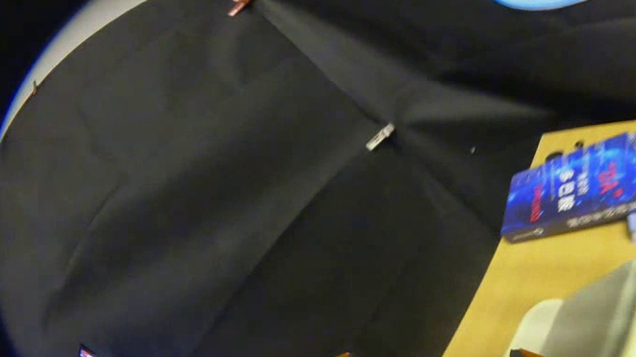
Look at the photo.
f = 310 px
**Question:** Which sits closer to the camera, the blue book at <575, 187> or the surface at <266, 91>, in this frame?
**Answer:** blue book at <575, 187>

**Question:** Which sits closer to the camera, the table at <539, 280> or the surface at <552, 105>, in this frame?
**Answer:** table at <539, 280>

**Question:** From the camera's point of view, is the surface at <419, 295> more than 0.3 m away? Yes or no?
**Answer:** yes

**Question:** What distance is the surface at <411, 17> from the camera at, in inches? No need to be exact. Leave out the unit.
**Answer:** 25

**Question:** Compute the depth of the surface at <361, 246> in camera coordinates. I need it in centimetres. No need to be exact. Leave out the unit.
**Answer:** 76

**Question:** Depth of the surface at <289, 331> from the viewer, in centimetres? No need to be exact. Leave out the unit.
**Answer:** 65

